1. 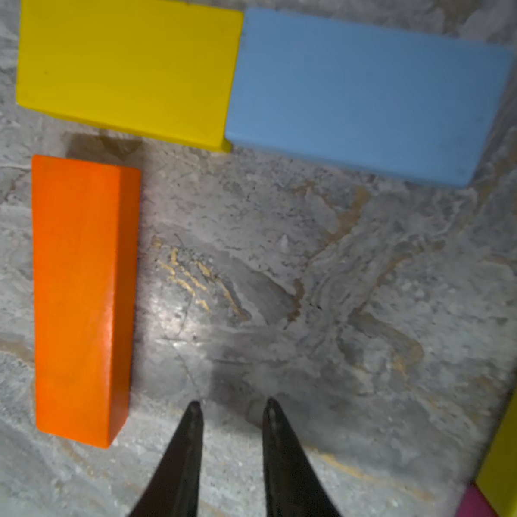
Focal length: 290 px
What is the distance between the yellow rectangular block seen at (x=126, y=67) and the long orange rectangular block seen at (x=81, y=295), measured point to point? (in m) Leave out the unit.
0.062
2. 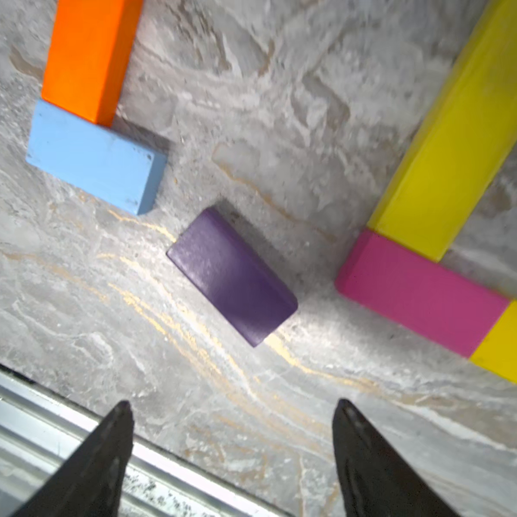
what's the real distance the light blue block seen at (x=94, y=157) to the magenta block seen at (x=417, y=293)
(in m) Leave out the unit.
0.151
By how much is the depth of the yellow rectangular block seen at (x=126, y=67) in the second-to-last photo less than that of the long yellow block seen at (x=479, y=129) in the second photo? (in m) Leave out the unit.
0.031
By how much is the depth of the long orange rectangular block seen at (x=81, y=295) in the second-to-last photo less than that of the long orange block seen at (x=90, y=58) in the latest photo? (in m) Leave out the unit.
0.033
